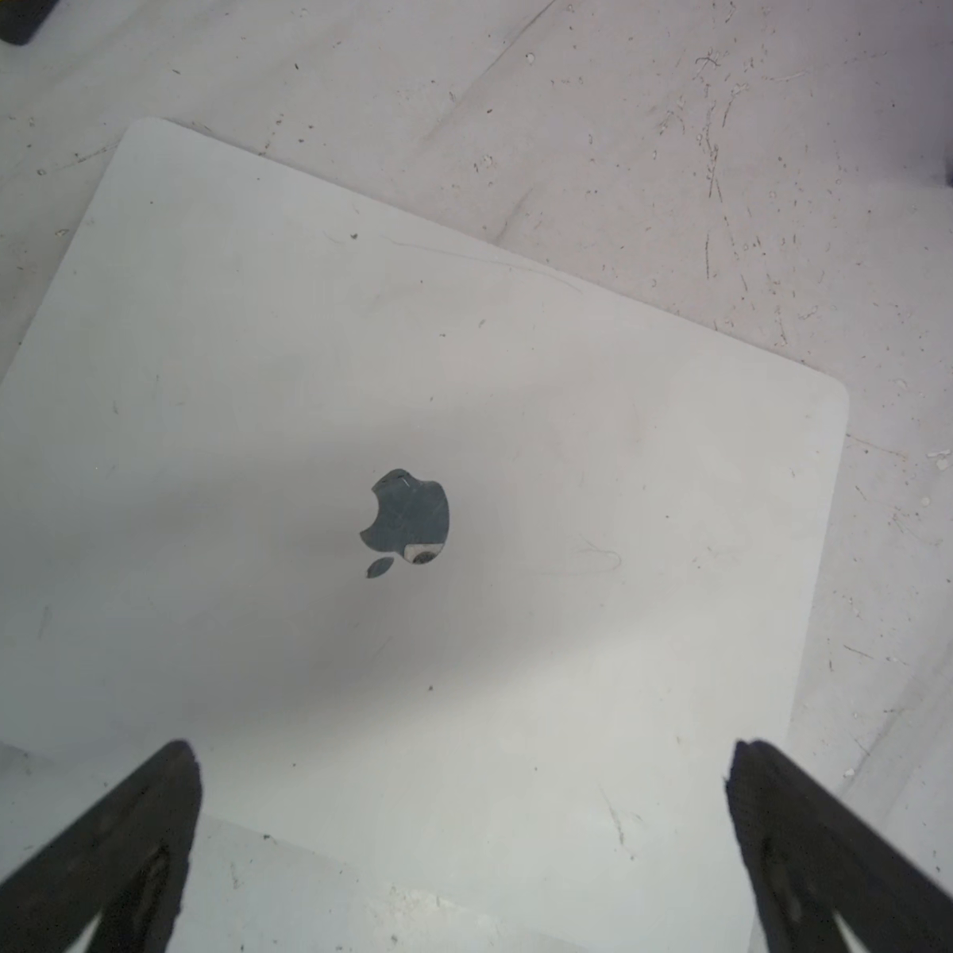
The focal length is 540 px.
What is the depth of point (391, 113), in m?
0.233
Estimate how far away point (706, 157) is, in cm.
24.3
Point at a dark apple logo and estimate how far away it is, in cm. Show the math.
Pixel: (410, 527)
Edges: (378, 506), (448, 530)
Apparent span = sqrt((448 - 378)**2 + (530 - 506)**2) = 74 px
Actual span ~ 2.6 cm
Depth = focal length * actual span / apparent span = 540 * 2.6 / 74 = 19.0 cm
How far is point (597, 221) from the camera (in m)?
0.233
